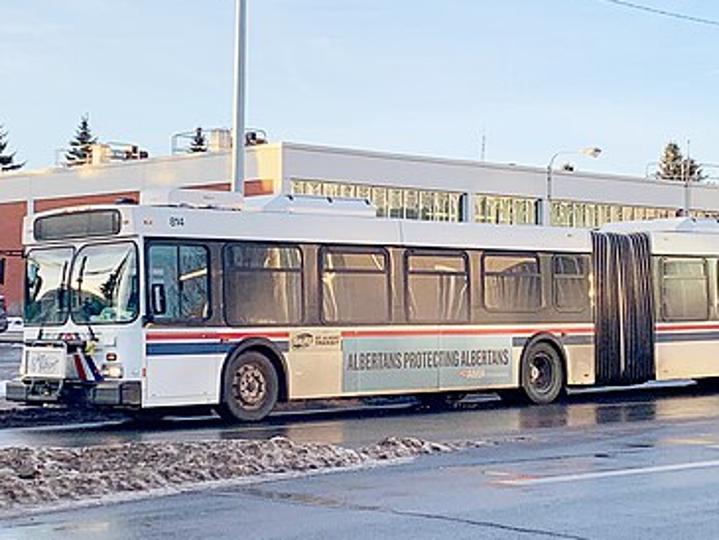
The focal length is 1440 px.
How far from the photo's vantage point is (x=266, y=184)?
2107 inches

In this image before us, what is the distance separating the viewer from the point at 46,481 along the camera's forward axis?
1242 centimetres

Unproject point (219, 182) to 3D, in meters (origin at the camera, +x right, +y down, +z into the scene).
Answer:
(-5.37, -3.36, 55.45)

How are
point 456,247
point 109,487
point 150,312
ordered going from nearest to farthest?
point 109,487 < point 150,312 < point 456,247

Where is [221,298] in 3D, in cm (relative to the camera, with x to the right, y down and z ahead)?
(-189, 39, 1974)

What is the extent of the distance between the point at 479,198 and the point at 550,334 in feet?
120

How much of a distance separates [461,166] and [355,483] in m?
46.4

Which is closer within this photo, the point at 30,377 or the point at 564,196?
the point at 30,377

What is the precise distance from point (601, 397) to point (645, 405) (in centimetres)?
264

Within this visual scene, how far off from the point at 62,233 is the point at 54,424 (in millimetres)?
2702

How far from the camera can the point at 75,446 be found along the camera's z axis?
16504mm

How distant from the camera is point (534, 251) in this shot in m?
24.1

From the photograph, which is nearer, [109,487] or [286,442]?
[109,487]

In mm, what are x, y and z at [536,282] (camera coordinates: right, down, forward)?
(2959, 214, 24003)

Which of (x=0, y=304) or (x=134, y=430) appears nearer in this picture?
(x=134, y=430)

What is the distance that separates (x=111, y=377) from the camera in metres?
18.9

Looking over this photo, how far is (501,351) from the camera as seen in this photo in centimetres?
2318

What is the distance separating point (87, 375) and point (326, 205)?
463 centimetres

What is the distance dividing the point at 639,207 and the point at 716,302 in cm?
4097

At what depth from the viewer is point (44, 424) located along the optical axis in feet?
66.3

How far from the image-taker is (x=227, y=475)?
13405mm

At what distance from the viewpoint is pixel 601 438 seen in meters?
17.3

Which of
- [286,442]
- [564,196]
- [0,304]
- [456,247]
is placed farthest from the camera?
[564,196]
